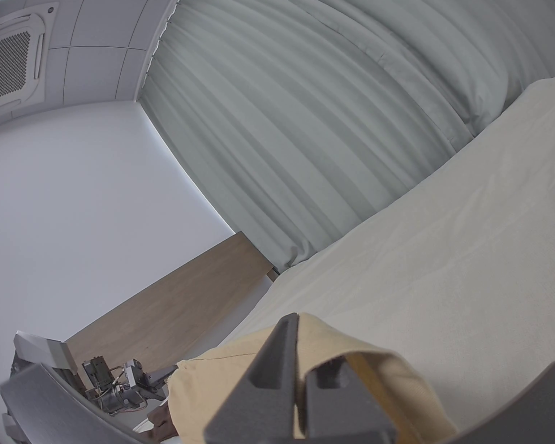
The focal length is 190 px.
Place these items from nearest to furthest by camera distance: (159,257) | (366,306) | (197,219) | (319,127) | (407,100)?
1. (366,306)
2. (407,100)
3. (319,127)
4. (159,257)
5. (197,219)

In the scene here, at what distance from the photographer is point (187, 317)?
94.0cm

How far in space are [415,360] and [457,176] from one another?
601 mm

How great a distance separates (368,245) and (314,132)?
0.659 meters

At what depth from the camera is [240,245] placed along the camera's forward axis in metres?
1.412

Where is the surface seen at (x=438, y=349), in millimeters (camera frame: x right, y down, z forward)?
(183, 153, 145)

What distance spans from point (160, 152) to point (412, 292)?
2048 mm

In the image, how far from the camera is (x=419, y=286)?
26.2 cm

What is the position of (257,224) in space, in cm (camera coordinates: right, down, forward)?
(-14.3, 1.9, 136.5)

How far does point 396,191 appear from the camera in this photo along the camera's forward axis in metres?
0.835

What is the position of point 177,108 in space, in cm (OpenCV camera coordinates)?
(-89.5, -97.5, 139.5)

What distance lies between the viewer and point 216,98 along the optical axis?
1.148m

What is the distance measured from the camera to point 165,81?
4.533 feet

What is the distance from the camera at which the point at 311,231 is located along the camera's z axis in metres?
1.198

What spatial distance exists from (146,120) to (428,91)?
2431mm

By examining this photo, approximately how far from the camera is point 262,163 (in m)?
1.205

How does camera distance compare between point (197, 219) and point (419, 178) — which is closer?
point (419, 178)

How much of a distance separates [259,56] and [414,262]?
128.9 centimetres

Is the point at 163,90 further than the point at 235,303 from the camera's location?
Yes

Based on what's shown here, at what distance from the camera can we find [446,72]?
48.2cm

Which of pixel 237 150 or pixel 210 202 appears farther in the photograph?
pixel 210 202

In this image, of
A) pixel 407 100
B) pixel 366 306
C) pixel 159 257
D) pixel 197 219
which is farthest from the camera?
pixel 197 219

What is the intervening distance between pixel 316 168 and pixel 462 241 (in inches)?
34.25
